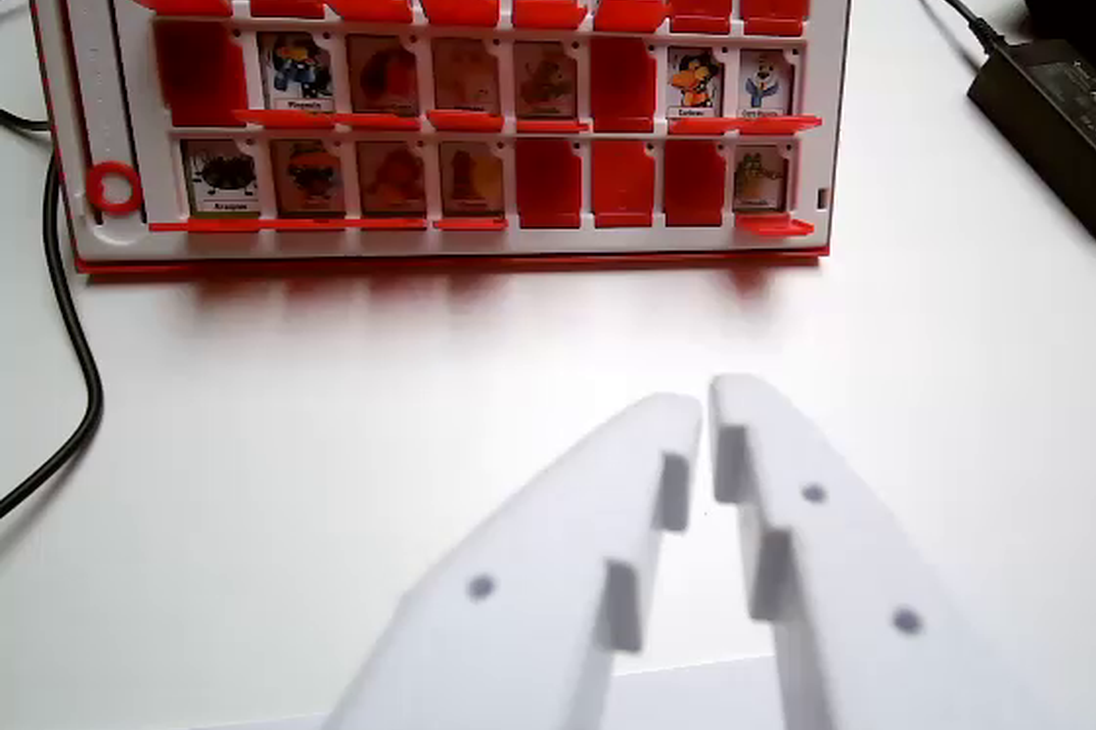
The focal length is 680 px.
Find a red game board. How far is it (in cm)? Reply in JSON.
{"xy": [451, 61], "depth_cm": 26.6}
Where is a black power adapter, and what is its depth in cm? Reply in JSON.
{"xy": [1087, 130], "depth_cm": 35.2}
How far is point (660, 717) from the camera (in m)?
0.21
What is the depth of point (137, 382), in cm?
24.6
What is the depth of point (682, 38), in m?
0.28
